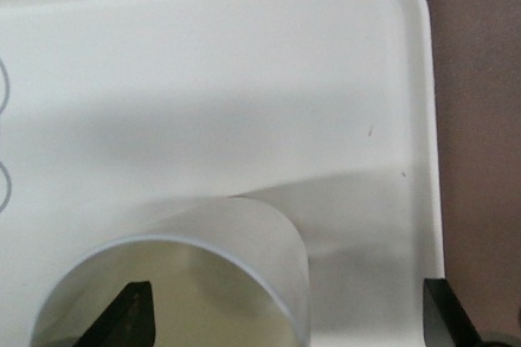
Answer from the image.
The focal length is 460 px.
1. In the approach direction, what's the distance between the fingertips and the tray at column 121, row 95?
A. 37.5 cm
B. 4.4 cm
C. 18.4 cm
D. 9.0 cm
B
2. Measure how far the tray sits above or below the gripper's centerline in the wrist view.
A. 6.6 cm down
B. 6.6 cm up
B
3. From the wrist camera, does the tray show up left or right of the gripper?
A. right
B. left
B
